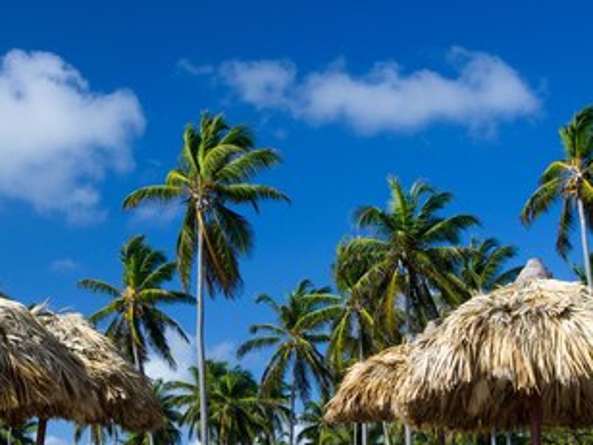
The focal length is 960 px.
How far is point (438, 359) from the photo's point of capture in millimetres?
11223

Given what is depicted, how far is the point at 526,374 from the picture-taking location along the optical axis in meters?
10.4

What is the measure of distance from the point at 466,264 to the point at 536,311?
20562 mm

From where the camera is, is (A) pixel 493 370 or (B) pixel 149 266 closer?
(A) pixel 493 370

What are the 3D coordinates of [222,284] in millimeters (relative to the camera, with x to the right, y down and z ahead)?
(-1964, 1637, 25331)

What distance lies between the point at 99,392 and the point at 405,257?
12828 millimetres

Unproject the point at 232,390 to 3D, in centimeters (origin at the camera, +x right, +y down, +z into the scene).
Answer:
(-295, 766, 4345)

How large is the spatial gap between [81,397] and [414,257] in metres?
15.1

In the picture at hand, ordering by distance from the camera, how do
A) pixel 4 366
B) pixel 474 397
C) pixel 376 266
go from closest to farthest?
pixel 4 366 → pixel 474 397 → pixel 376 266

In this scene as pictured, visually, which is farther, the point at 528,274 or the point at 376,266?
the point at 376,266

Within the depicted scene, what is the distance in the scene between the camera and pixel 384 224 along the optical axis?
989 inches

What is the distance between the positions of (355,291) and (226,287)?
4.17 meters

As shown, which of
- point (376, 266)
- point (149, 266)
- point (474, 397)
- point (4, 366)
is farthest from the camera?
point (149, 266)

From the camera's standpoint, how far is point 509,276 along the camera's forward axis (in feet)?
102

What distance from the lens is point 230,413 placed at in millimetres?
43432

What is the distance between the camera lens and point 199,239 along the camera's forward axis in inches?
952

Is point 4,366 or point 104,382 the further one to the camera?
point 104,382

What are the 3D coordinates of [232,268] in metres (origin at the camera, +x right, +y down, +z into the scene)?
(-1.70, 1.22, 25.15)

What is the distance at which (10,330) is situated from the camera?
10036mm

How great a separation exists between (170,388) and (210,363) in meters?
2.69

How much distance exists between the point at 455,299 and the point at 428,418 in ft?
40.1

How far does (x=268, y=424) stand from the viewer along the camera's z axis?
44.0m

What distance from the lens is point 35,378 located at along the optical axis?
32.7ft
